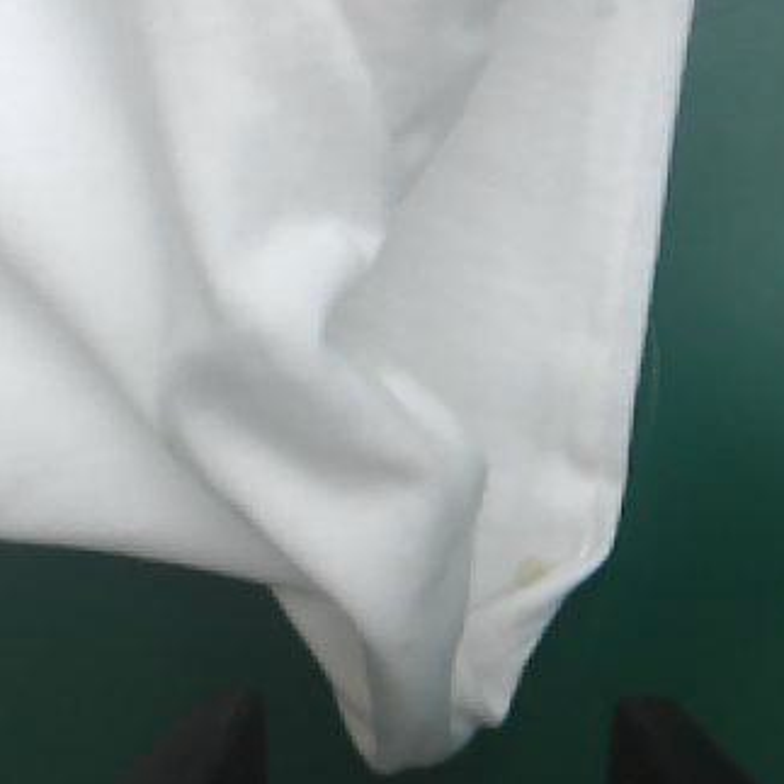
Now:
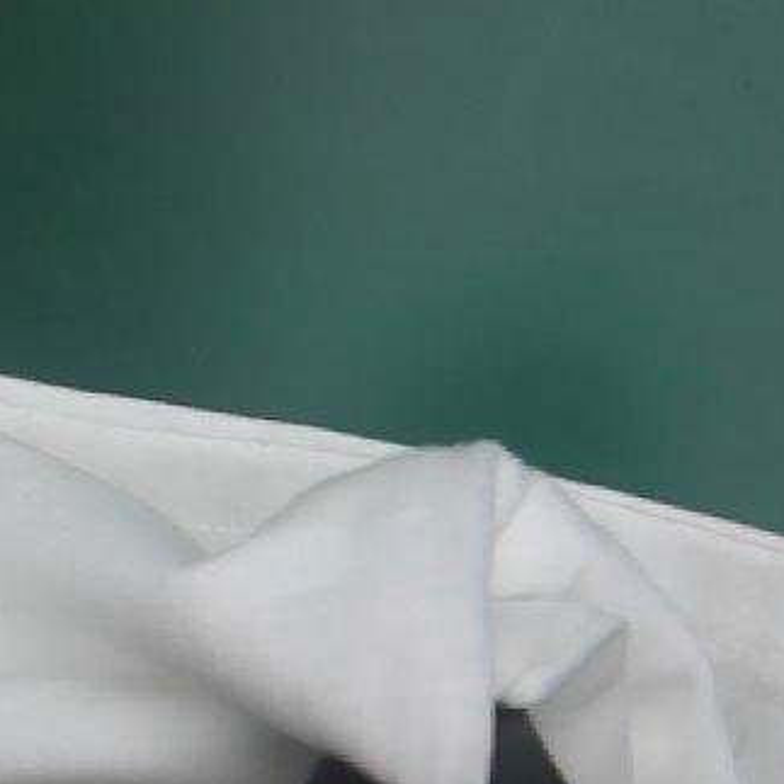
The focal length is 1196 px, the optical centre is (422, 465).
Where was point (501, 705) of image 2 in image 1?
moved
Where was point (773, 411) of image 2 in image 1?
out of view
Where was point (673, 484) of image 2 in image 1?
out of view
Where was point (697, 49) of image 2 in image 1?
out of view
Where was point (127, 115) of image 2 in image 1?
out of view
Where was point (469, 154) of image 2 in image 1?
out of view
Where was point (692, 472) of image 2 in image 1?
out of view
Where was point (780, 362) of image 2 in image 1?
out of view
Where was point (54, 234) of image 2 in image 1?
out of view
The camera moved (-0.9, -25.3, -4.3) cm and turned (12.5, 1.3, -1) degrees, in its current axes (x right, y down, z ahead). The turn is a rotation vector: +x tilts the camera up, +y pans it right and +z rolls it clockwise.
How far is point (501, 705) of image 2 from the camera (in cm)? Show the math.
In image 1: it moved, so can't triangulate
Estimated depth: about 11.4 cm
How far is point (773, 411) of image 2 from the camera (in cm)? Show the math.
In image 1: out of view, so can't triangulate
Estimated depth: about 17.8 cm
